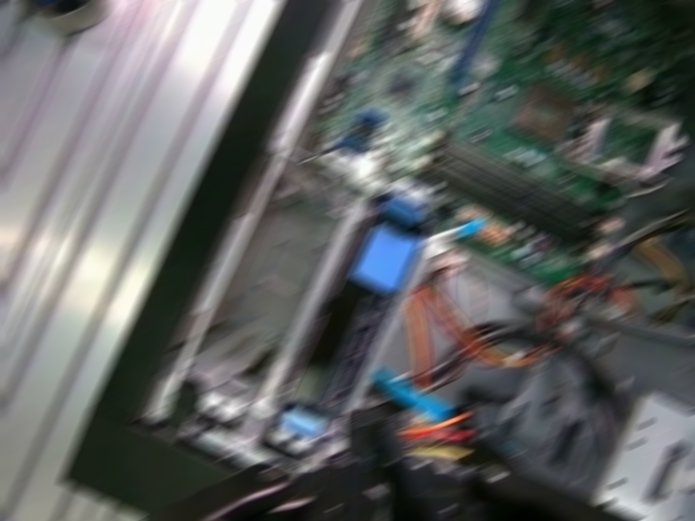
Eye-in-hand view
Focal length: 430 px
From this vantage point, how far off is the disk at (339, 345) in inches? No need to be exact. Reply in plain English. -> It's roughly 8 in from the lens.
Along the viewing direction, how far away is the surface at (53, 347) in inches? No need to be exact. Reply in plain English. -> It's roughly 14 in from the lens.
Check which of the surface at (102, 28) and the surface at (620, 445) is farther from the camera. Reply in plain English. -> the surface at (102, 28)
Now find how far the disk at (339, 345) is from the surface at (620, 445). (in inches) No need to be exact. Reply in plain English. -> approx 5 in
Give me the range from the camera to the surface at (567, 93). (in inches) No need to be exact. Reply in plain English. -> 13 in.
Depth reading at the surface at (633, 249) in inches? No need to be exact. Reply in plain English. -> About 13 in.
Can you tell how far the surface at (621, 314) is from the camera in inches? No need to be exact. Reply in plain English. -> Its depth is about 12 in.
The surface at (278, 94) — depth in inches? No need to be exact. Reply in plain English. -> Looks like 7 in.
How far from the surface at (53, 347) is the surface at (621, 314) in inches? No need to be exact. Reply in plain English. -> I get 17 in.
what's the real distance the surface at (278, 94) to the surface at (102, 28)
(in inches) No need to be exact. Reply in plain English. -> Just about 11 in.
